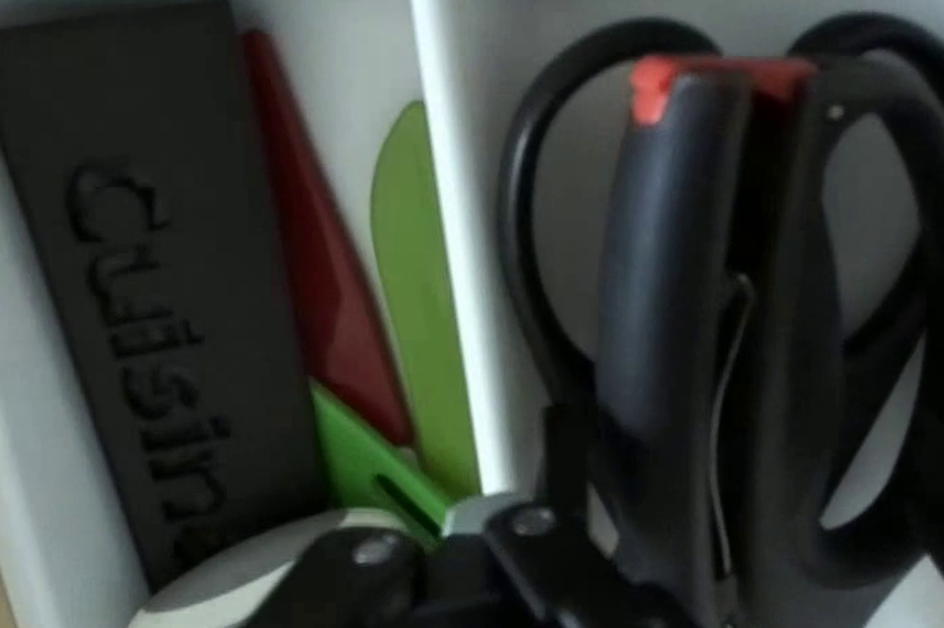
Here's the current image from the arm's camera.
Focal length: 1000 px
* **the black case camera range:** 7.3 inches
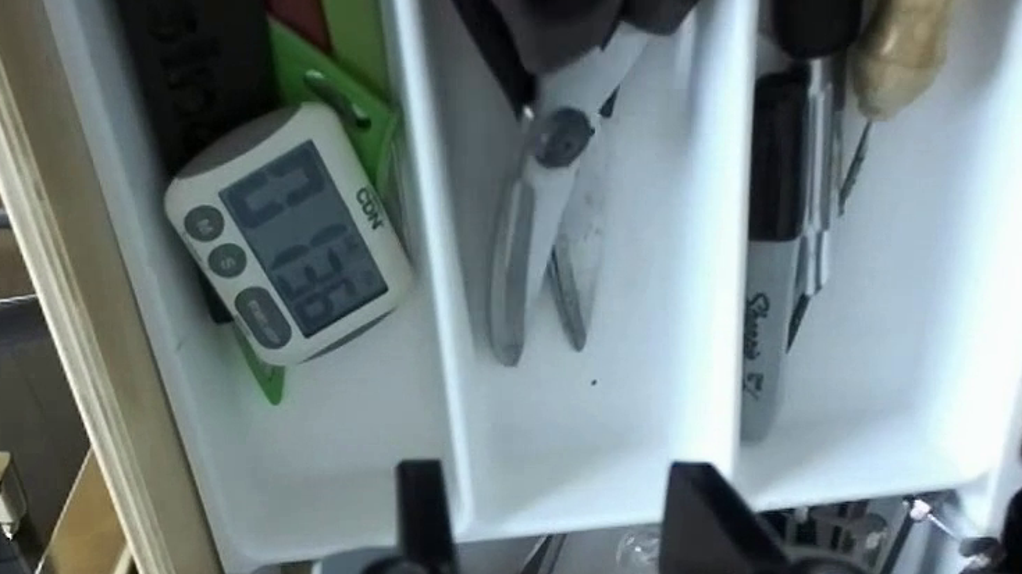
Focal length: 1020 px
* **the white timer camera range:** 13.3 inches
